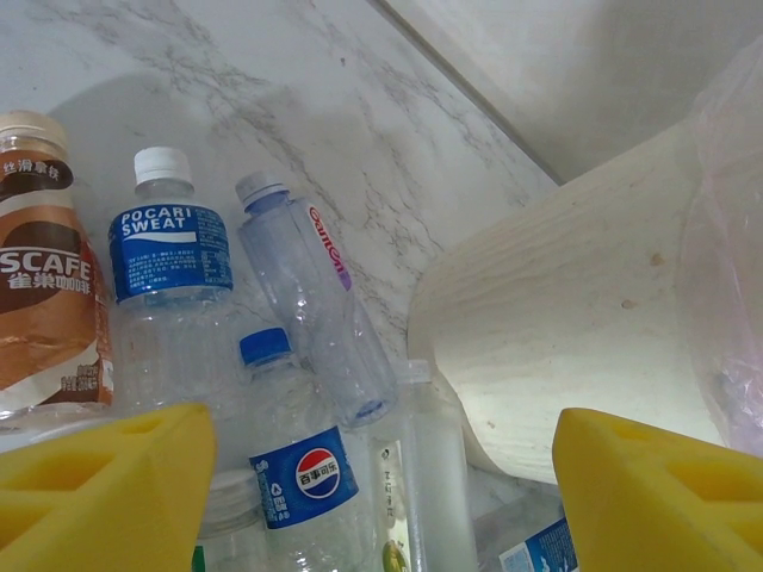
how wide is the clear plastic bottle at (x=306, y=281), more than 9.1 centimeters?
No
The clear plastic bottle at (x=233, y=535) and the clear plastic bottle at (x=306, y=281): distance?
It's about 15.1 centimeters.
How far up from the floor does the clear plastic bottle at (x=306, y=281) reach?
Its top is 5.2 centimeters up.
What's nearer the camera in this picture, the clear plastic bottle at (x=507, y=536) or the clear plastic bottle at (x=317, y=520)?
The clear plastic bottle at (x=317, y=520) is closer to the camera.
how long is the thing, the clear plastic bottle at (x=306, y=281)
Probably 18.5 centimeters.
